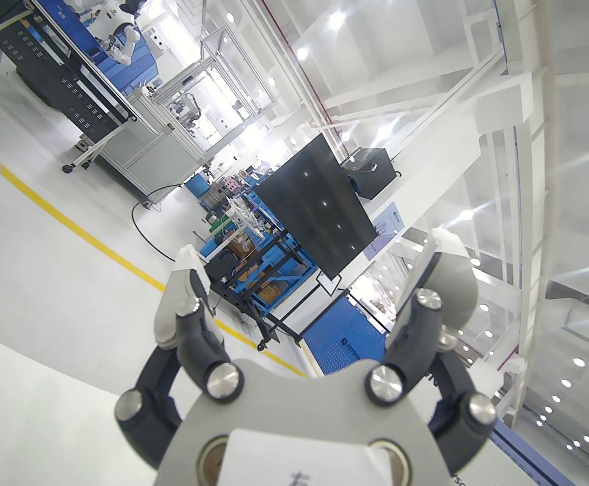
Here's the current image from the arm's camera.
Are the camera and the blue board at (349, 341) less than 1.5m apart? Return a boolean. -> False
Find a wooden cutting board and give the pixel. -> No wooden cutting board in view.
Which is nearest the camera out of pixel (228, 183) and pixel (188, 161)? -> Pixel (188, 161).
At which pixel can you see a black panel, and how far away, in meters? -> (317, 207), 2.21m
